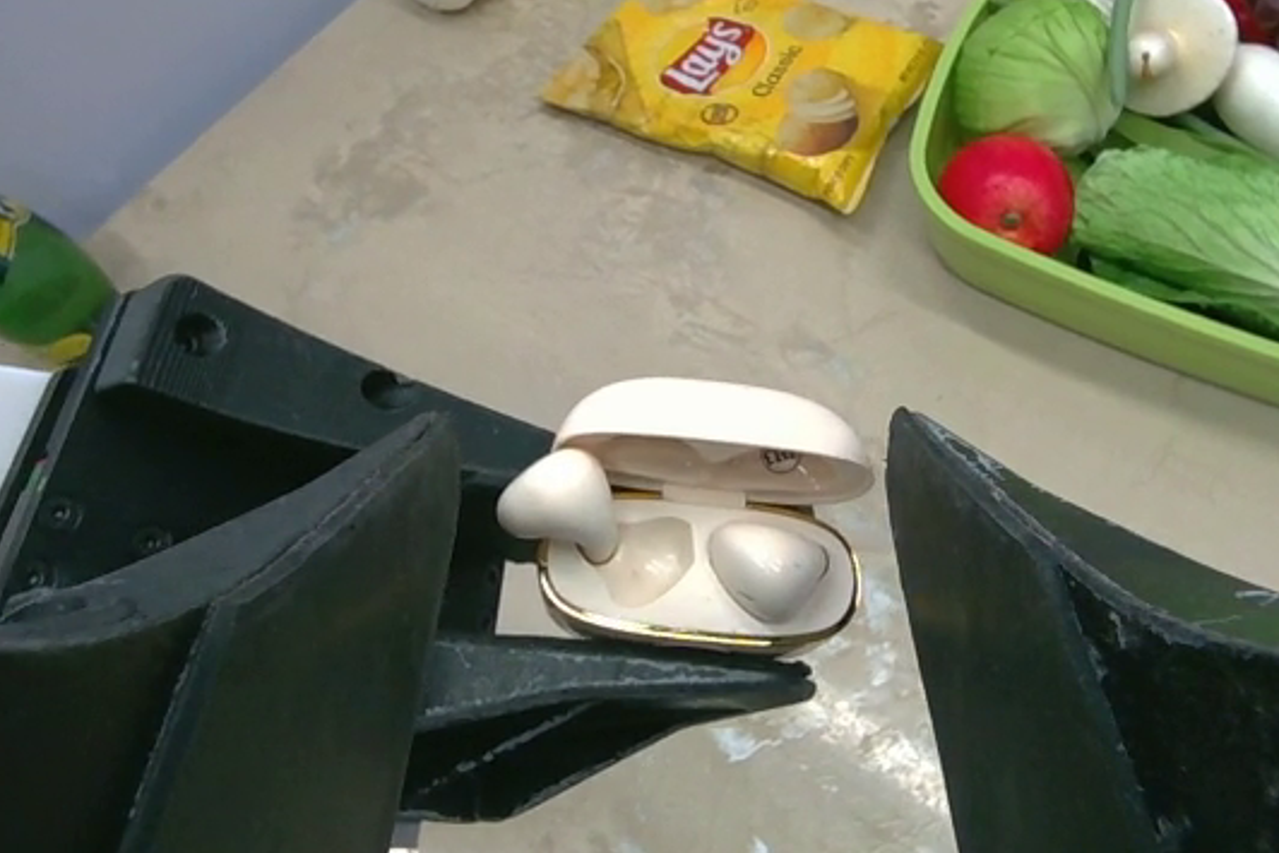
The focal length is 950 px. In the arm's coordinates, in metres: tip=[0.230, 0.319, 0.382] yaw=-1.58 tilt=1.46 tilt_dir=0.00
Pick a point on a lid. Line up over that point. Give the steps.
Lid: at (671, 436)
Spot straight below the gripper: (668, 433)
Gap right in the picture ≈ 0.001 m
Gap up in the picture ≈ -0.001 m
Picture right, in the arm's axes = (cos(yaw), sin(yaw)) = (cos(-1.58), sin(-1.58)) = (-0.009, -1.000)
Picture up, in the arm's axes = (-sin(yaw), cos(yaw)) = (1.000, -0.009)
Move = gap right × picture right + gap up × picture up = 0.001 × (-0.009, -1.000) + (-0.001) × (1.000, -0.009) = (-0.001, -0.001) m
Target = tip + move = (0.230, 0.319) + (-0.001, -0.001) = (0.229, 0.318) m
Length of the move = √((-0.001)² + (-0.001)²) = 0.001 m
Lined up to begin with (within 0.02 m)? 0.001 < 0.02, so yes
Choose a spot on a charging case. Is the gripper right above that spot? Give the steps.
Charging case: at (715, 462)
Spot straight below the gripper: (668, 433)
Gap right in the picture ≈ 0.007 m
Gap up in the picture ≈ 0.000 m
Picture right, in the arm's axes = (cos(yaw), sin(yaw)) = (cos(-1.58), sin(-1.58)) = (-0.009, -1.000)
Picture up, in the arm's axes = (-sin(yaw), cos(yaw)) = (1.000, -0.009)
Move = gap right × picture right + gap up × picture up = 0.007 × (-0.009, -1.000) + 0.000 × (1.000, -0.009) = (0.000, -0.007) m
Target = tip + move = (0.230, 0.319) + (0.000, -0.007) = (0.230, 0.312) m
Length of the move = √(0.000² + (-0.007)²) = 0.007 m
Lined up (within 0.02 m)? 0.007 < 0.02, so yes
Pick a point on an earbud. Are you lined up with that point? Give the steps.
Earbud: at (768, 568)
Spot straight below the gripper: (668, 433)
Gap right in the picture ≈ 0.015 m
Gap up in the picture ≈ -0.018 m
Picture right, in the arm's axes = (cos(yaw), sin(yaw)) = (cos(-1.58), sin(-1.58)) = (-0.009, -1.000)
Picture up, in the arm's axes = (-sin(yaw), cos(yaw)) = (1.000, -0.009)
Move = gap right × picture right + gap up × picture up = 0.015 × (-0.009, -1.000) + (-0.018) × (1.000, -0.009) = (-0.018, -0.015) m
Target = tip + move = (0.230, 0.319) + (-0.018, -0.015) = (0.212, 0.304) m
Length of the move = √((-0.018)² + (-0.015)²) = 0.023 m
Lined up (within 0.02 m)? 0.023 ≥ 0.02, so no
